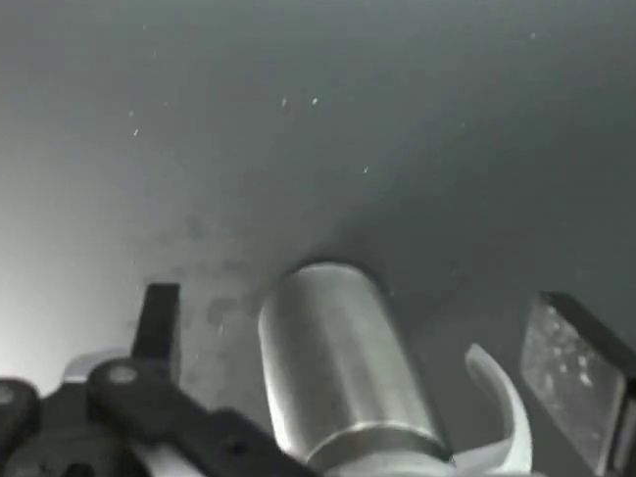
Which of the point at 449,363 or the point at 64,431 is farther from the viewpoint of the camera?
the point at 449,363

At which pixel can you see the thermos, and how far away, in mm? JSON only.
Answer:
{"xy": [344, 357], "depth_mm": 391}

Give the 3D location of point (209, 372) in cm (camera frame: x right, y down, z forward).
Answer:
(-8.3, 10.3, 54.3)

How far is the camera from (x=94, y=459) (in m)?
0.111

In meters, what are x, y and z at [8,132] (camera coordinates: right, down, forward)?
(-0.208, -0.071, 0.461)

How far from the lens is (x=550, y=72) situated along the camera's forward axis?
1.628 feet

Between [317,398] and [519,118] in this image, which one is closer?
[317,398]

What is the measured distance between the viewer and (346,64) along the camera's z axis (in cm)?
47.6

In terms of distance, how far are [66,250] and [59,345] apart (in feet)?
0.255

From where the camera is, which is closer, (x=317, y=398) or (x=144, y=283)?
(x=317, y=398)

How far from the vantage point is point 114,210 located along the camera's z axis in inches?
19.23

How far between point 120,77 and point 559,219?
1.049 feet

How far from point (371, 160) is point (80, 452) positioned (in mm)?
407

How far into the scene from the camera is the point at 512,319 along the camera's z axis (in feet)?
1.825

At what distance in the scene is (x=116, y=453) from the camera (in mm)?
111

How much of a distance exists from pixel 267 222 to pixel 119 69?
0.476 feet

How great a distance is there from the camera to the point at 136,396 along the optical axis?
0.110m

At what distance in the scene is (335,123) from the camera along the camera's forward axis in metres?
0.488
